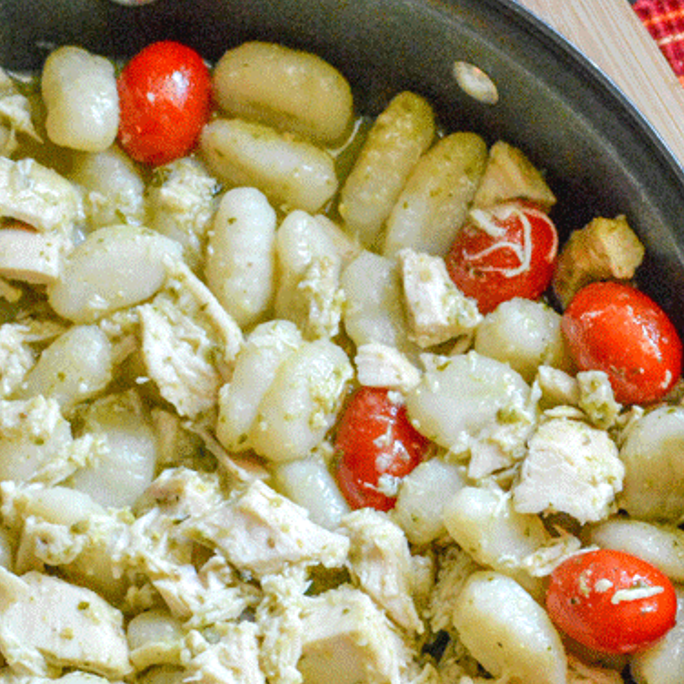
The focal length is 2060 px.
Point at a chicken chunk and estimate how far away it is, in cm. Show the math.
Position in the image: (268, 533)
Endpoints: (193, 521), (346, 550)
Span in the image = √((346 − 193)² + (550 − 521)²) = 156 px
True span ≈ 3.2 cm
Distance = focal length × true span / span in the image = 2060 × 3.2 / 156 = 42.3 cm
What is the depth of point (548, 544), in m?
0.427
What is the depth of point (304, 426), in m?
0.422
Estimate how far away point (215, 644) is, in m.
0.415
